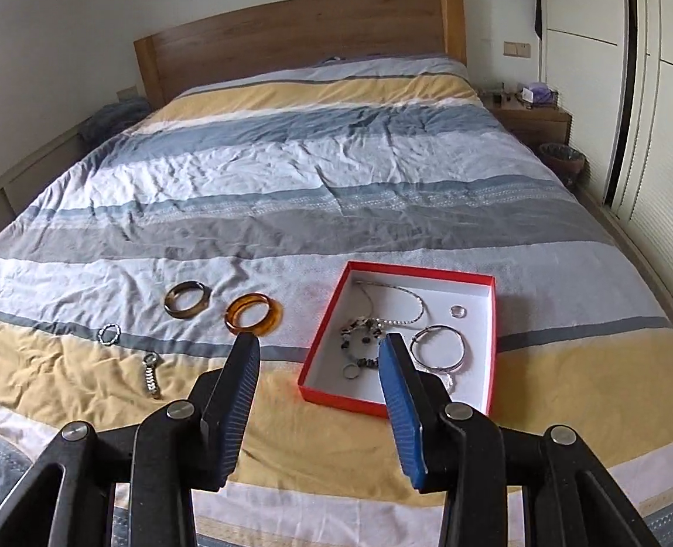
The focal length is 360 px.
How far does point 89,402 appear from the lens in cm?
38.6

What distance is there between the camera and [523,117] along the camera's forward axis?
1.469 meters

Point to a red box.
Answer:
(491, 320)

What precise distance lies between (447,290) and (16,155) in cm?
206.7

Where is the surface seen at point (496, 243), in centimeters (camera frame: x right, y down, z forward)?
(26.6, -4.6, 55.7)

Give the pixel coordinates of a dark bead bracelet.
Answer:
(361, 333)

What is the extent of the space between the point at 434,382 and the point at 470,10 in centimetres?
208.6

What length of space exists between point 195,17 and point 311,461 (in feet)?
7.023

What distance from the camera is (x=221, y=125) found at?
4.269ft

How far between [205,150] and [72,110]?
4.661ft

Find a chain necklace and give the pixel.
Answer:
(404,313)

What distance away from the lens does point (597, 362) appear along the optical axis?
355 millimetres

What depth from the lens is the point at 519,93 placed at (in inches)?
65.17

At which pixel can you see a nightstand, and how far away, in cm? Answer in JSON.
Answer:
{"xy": [530, 116], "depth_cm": 146.2}

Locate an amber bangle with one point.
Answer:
[252,313]

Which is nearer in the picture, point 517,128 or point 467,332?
point 467,332

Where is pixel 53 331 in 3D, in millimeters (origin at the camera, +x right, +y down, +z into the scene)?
(-501, 114, 492)

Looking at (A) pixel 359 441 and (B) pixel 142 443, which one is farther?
(A) pixel 359 441

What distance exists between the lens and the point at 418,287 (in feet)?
1.629

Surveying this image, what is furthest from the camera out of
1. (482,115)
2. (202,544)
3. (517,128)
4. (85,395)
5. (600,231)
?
(517,128)

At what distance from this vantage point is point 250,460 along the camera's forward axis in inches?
13.22

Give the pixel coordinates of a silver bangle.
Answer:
(440,349)

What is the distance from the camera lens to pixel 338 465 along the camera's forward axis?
12.92 inches
